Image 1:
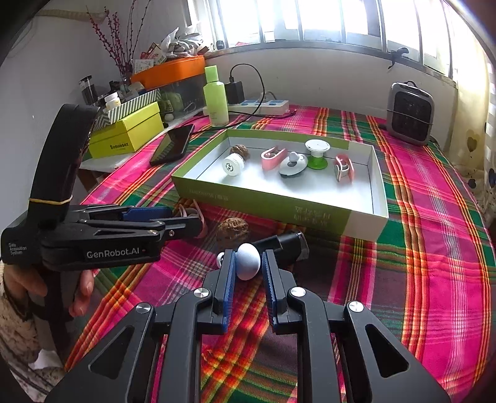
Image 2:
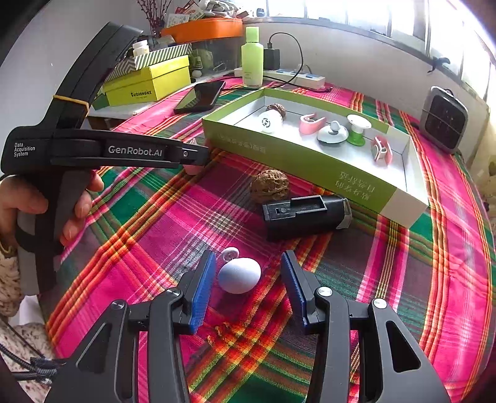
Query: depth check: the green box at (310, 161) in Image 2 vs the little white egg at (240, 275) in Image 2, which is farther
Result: The green box.
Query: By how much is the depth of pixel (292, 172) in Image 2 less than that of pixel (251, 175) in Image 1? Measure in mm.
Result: 83 mm.
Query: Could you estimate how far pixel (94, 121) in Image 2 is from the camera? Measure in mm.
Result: 687 mm.
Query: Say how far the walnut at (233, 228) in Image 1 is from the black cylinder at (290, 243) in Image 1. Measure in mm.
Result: 49 mm.
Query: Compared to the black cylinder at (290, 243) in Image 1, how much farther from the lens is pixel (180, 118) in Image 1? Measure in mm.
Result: 436 mm.
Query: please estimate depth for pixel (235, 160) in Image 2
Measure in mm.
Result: 196 mm.
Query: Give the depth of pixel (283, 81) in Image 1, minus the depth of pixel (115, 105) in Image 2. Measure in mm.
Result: 96 mm.
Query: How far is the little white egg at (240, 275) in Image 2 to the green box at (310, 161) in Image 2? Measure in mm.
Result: 111 mm.
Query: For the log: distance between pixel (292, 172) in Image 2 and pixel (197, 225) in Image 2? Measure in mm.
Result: 98 mm.
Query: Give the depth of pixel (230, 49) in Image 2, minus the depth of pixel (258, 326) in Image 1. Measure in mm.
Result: 386 mm.
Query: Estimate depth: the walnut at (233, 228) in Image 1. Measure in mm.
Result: 163 mm.
